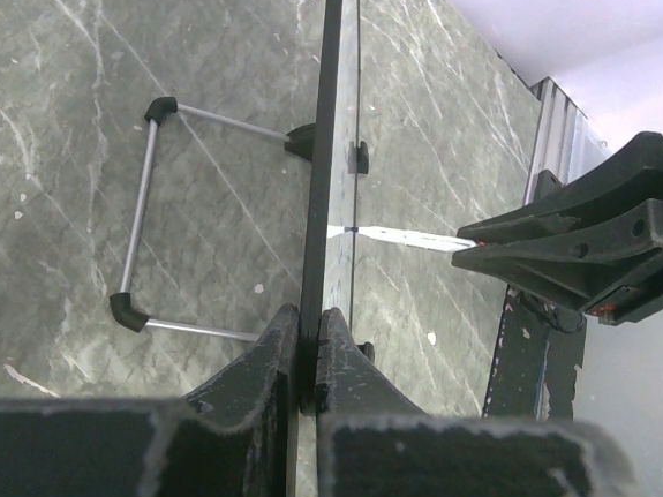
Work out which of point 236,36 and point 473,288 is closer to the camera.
point 236,36
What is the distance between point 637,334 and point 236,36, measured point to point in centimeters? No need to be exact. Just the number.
57
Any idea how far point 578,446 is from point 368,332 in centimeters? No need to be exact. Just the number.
35
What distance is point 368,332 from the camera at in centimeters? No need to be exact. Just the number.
38
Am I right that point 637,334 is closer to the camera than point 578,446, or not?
No
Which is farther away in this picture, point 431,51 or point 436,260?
point 431,51
